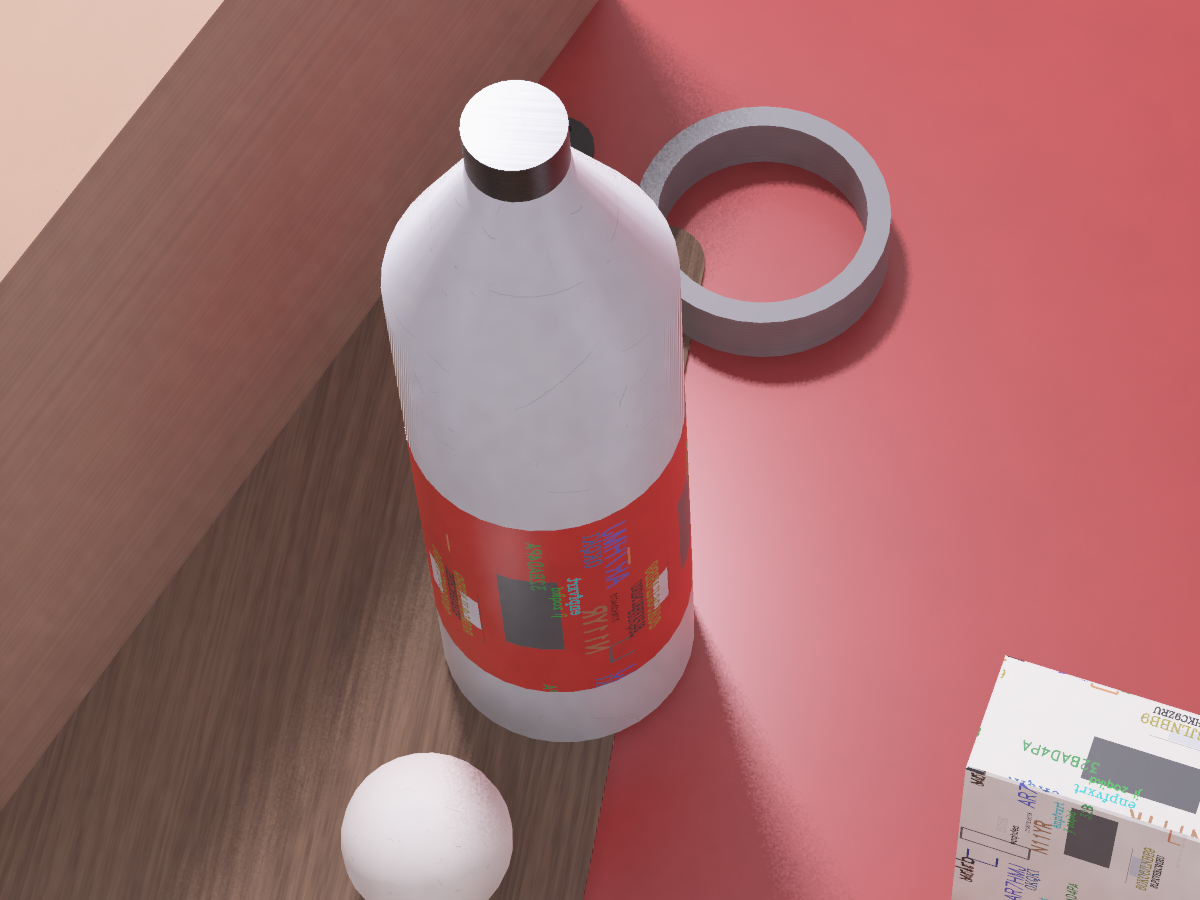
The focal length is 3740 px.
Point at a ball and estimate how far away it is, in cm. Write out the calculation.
Position in the image: (426, 831)
Endpoints: (342, 826), (511, 826)
Apparent size = 511 − 342 = 169 px
Real size ≈ 5.5 cm
Distance from the camera = focal length × real size ÷ apparent size = 3740 × 5.5 ÷ 169 = 121.7 cm
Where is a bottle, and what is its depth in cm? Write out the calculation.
Position in the image: (546, 423)
Endpoints: (406, 434), (684, 386)
Apparent size = √((684 − 406)² + (434 − 386)²) = 282 px
Real size ≈ 8.6 cm
Distance from the camera = focal length × real size ÷ apparent size = 3740 × 8.6 ÷ 282 = 114.1 cm
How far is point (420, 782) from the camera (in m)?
1.211
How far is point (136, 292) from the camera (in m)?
1.180
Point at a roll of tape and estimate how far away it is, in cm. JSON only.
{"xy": [806, 152], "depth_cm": 137.7}
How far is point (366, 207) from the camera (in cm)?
131.7
